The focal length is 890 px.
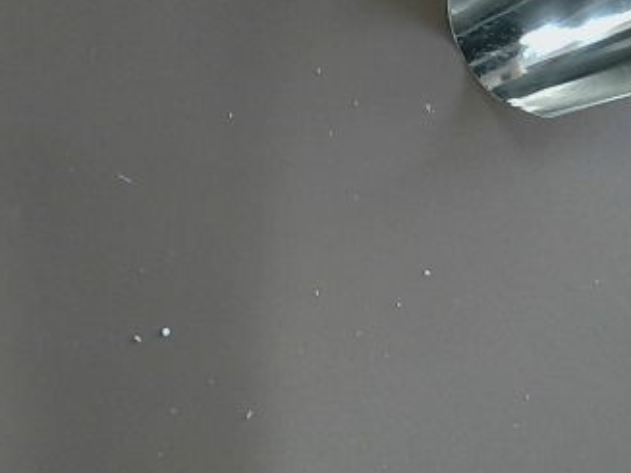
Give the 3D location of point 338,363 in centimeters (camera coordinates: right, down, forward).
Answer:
(0.9, 4.9, 35.3)

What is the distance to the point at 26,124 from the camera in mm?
347

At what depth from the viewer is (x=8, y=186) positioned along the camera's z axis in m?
0.350

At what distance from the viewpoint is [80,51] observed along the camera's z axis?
0.342m

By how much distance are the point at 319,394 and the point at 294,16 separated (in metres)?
0.147

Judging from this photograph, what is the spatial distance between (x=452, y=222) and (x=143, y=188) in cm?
12.0

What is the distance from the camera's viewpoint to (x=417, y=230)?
13.61 inches

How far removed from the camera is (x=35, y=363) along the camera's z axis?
35.8cm

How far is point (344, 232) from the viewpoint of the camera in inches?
13.66

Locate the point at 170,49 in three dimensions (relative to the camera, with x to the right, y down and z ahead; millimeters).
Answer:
(-56, -72, 341)

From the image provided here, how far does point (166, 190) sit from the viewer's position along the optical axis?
34.8 centimetres

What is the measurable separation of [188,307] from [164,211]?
0.039 metres

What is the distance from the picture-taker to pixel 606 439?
1.157 ft

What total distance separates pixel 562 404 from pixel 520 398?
17mm

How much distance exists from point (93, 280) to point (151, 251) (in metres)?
0.025

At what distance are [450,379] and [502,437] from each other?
31 mm

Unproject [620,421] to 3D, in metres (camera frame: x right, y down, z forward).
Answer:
(0.119, 0.072, 0.352)

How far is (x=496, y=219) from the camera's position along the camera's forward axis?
1.129 feet
